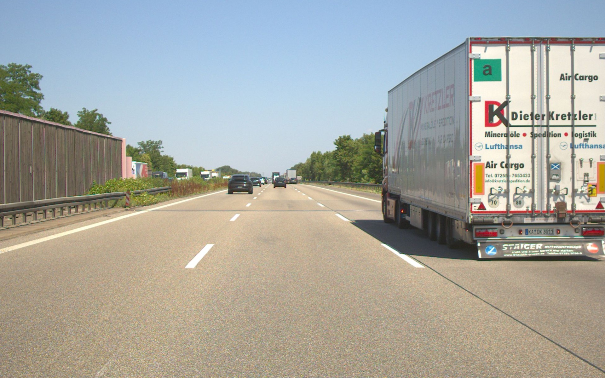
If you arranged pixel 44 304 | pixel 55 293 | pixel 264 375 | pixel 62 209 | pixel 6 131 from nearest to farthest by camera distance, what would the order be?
pixel 264 375
pixel 44 304
pixel 55 293
pixel 6 131
pixel 62 209

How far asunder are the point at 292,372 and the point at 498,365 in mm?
1711

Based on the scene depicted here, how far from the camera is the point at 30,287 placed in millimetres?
14555

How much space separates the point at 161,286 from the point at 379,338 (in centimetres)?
523

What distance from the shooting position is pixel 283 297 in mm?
13456

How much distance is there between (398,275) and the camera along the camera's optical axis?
16458 mm

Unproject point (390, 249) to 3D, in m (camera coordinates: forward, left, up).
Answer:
(21.84, -1.82, -1.28)

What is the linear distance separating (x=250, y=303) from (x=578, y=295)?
4.31 m

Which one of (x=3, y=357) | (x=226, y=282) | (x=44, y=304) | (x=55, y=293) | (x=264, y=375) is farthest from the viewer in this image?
(x=226, y=282)

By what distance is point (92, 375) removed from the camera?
831cm

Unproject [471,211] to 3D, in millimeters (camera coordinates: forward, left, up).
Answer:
(19668, -3120, -476)

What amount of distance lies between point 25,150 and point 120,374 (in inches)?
1076

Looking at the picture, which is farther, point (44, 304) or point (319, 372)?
point (44, 304)

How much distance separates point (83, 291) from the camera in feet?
46.5

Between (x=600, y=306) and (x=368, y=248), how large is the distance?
918 cm

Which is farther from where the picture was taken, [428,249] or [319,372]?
[428,249]

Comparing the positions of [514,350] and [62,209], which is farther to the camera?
[62,209]

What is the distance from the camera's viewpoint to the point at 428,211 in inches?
1023

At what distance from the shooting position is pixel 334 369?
8545mm

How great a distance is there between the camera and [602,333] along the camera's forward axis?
10.6 m

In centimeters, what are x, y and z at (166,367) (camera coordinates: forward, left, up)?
(866, 108, -145)

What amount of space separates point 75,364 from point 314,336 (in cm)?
270

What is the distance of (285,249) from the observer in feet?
71.9
